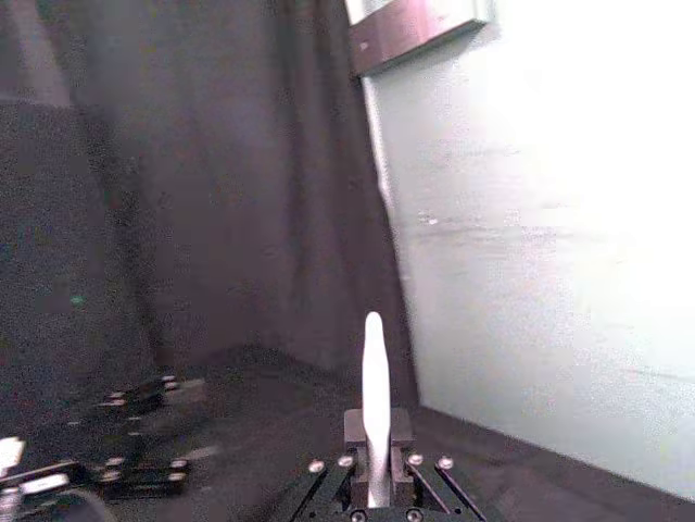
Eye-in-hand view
Checking: how far is the spot at pixel (x=393, y=437) from my camera right now?
[a] 14.4 cm [b] 7.2 cm
a
which one closer to camera, the spot at pixel (x=591, y=138) or the spot at pixel (x=228, y=384)?
[a] the spot at pixel (x=591, y=138) [b] the spot at pixel (x=228, y=384)
a
How far is the spot at pixel (x=345, y=263) to the spot at pixel (x=140, y=392)?
[a] 245.4 cm [b] 56.4 cm [c] 92.0 cm [d] 150.3 cm
b
Depth of the spot at pixel (x=140, y=392) from the viewer?
[a] 17.7 cm [b] 36.3 cm
b
